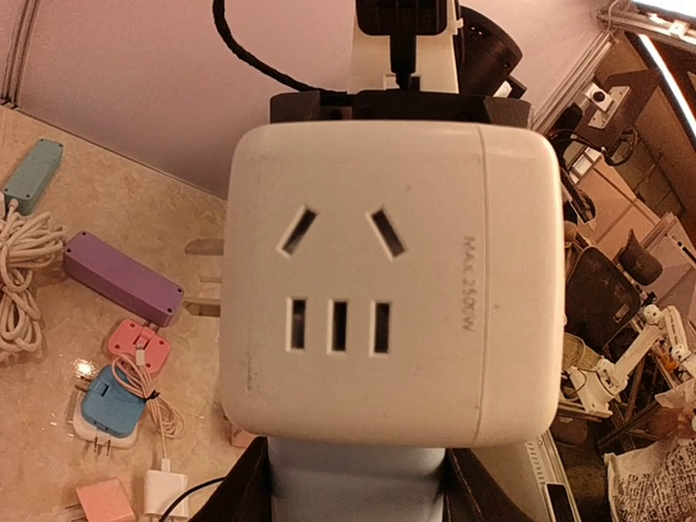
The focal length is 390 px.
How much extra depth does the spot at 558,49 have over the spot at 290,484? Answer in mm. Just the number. 533
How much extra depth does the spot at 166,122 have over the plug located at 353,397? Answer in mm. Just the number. 597
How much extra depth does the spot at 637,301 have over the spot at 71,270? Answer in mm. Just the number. 1169
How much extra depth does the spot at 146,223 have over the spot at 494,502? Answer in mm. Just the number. 470
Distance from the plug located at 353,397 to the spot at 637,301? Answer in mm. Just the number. 2083
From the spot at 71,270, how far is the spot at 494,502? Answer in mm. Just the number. 480
